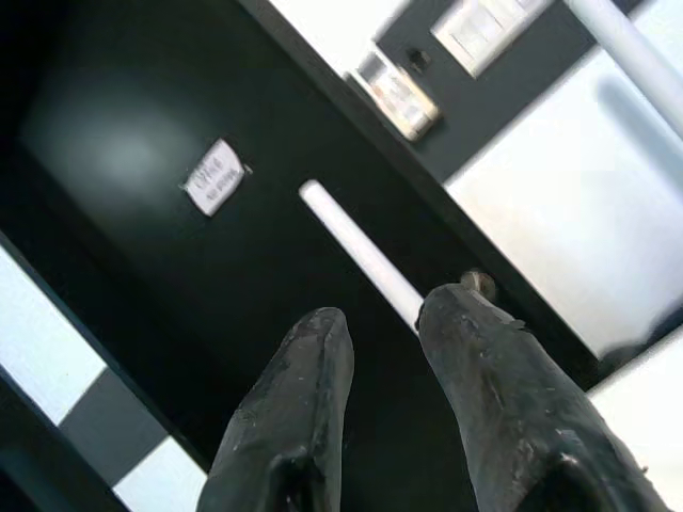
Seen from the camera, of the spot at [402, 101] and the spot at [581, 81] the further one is the spot at [402, 101].
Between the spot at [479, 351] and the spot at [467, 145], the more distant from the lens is the spot at [467, 145].
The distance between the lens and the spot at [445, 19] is 21.8 inches.
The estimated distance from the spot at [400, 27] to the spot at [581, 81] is 9.4 inches.
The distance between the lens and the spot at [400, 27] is 22.8 inches.
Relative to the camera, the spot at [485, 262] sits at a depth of 24.0 inches.
